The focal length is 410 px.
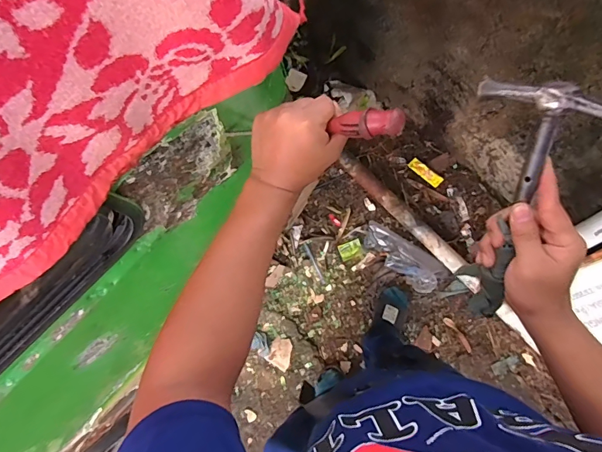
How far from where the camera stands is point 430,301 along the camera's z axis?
4.416ft

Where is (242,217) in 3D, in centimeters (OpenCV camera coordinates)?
(-5.5, -0.8, 39.0)

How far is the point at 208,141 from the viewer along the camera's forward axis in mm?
483

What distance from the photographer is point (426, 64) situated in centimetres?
118.6

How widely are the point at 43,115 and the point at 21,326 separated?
0.290 meters

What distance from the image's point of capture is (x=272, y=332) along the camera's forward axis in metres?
1.374

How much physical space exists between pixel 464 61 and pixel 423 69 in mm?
165

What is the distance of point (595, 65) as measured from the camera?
0.790 metres

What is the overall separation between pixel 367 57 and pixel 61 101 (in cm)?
121.8

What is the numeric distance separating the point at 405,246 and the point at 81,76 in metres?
1.155

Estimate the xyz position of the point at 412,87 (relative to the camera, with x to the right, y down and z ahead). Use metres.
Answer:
(0.350, -0.433, 1.296)

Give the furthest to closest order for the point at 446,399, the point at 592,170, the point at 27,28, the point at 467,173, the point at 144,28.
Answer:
1. the point at 467,173
2. the point at 592,170
3. the point at 446,399
4. the point at 144,28
5. the point at 27,28

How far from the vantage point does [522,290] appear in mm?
371

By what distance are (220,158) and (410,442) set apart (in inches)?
14.72

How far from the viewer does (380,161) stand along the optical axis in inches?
57.53

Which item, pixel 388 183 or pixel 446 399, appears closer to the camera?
pixel 446 399

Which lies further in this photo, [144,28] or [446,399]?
[446,399]

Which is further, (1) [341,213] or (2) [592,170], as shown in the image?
(1) [341,213]

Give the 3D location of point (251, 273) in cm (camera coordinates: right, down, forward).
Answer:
(-4.6, 4.4, 38.3)

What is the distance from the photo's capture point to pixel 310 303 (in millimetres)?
1406

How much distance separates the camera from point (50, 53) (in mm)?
295

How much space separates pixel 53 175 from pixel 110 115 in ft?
0.235

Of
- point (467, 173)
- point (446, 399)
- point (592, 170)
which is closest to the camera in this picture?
point (446, 399)
